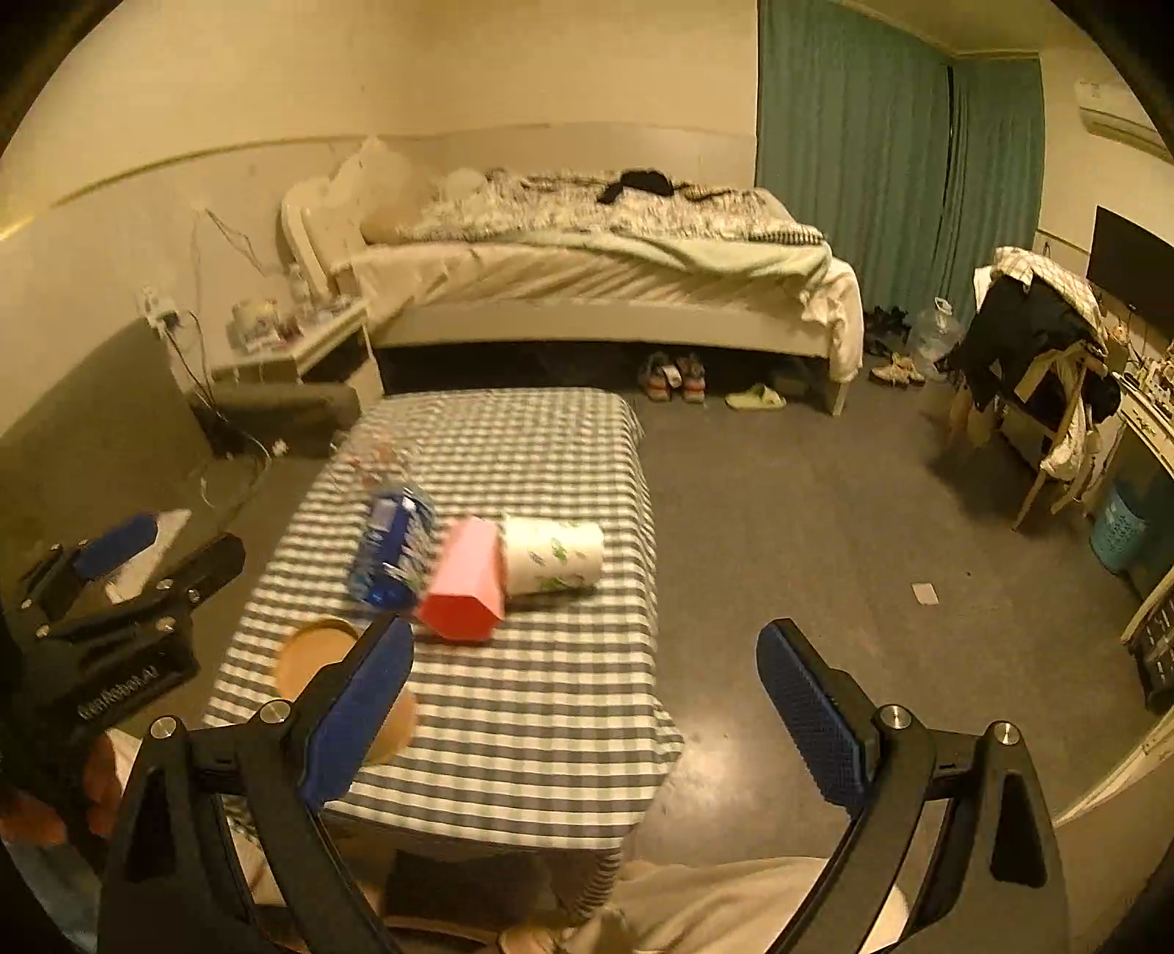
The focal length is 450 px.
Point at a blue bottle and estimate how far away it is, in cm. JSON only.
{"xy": [389, 574], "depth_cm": 33.8}
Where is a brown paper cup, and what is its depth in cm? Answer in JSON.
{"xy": [320, 643], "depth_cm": 26.1}
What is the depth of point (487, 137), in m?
2.163
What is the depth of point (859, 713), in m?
0.068
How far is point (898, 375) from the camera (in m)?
1.826
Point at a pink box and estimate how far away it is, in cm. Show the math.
Pixel: (462, 604)
Edge pixels: (436, 566), (503, 594)
Size in the image = √((503 − 436)² + (594 − 566)²) = 73 px
Actual size ≈ 5.8 cm
Depth = focal length × actual size / size in the image = 450 × 5.8 / 73 = 35.8 cm
